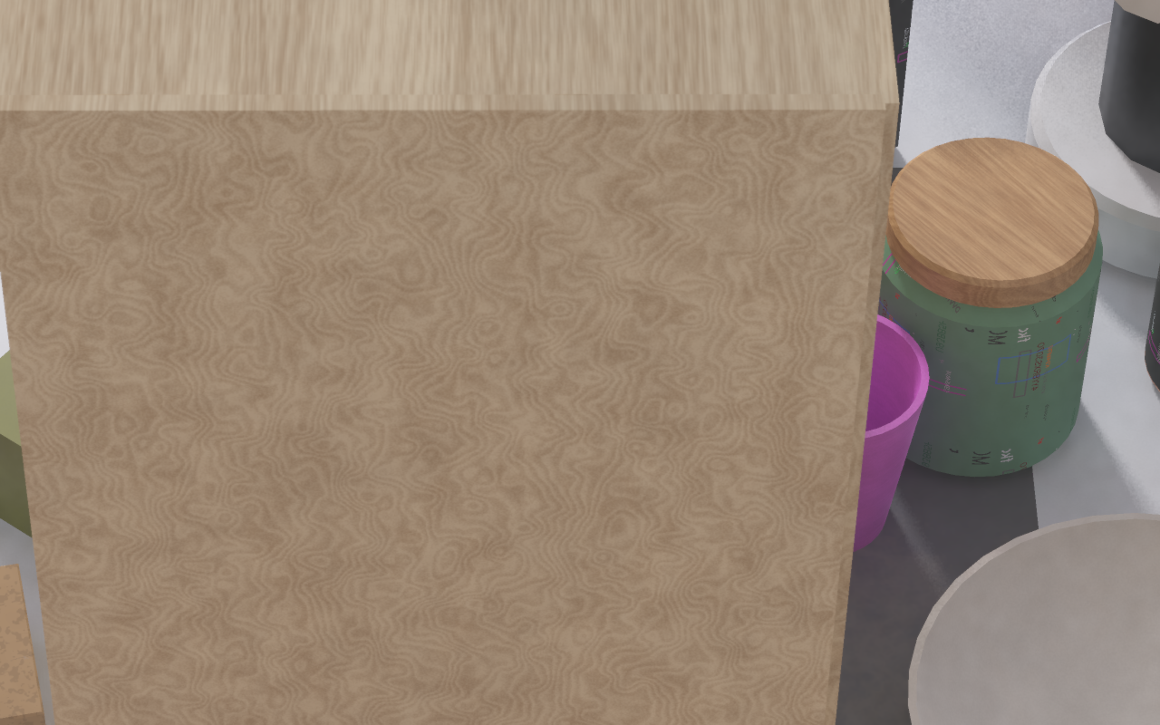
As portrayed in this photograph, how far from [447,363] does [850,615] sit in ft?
1.826

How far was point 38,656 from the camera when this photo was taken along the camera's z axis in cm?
157.5

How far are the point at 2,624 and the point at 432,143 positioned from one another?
57.8 cm

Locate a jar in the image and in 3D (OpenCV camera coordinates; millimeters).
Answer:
[992, 299], at (155, -24, 1567)

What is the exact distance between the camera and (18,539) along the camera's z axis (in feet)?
5.295

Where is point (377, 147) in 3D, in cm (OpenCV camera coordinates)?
(-4.9, -5.2, 100.7)

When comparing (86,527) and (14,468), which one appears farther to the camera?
(14,468)

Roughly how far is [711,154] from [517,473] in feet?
0.414

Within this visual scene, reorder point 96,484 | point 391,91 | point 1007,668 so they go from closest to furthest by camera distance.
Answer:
1. point 391,91
2. point 96,484
3. point 1007,668

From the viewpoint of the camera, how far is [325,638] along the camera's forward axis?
1.146 m

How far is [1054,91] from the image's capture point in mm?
1745

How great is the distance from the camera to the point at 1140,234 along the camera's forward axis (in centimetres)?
170.1

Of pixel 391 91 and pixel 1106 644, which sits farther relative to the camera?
pixel 1106 644

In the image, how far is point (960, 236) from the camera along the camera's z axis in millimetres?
1577

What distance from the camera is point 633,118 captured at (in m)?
1.002

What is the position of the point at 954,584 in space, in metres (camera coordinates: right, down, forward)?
(0.139, 0.083, 1.544)

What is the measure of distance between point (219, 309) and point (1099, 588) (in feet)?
1.996

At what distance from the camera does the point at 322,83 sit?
3.297ft
